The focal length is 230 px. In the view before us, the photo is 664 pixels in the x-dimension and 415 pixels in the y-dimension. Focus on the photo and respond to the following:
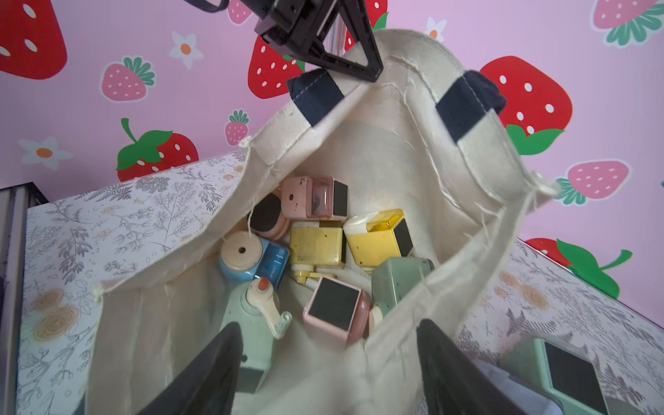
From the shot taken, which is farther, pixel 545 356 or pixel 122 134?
pixel 122 134

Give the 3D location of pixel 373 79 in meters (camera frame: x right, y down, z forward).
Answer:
(0.040, -0.101, 0.202)

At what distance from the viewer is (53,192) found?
46.4 cm

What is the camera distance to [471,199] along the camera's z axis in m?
0.17

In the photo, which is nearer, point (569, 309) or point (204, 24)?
point (569, 309)

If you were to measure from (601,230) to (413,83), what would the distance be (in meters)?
0.48

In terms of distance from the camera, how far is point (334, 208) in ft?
0.98

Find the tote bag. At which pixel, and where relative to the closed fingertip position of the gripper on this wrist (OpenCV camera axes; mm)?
(395, 161), offset (80, -98, 183)

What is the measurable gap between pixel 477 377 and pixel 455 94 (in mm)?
161

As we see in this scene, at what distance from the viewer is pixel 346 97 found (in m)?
0.20

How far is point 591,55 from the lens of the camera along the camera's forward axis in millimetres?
366

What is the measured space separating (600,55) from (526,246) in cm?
31.7

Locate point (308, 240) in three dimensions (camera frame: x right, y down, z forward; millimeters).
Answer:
(-28, 49, 337)

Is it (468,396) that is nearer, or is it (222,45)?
(468,396)

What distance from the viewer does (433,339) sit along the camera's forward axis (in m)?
0.08

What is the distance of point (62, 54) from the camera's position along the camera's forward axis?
381mm

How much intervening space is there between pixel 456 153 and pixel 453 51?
0.47 meters

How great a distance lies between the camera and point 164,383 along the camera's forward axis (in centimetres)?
17.8
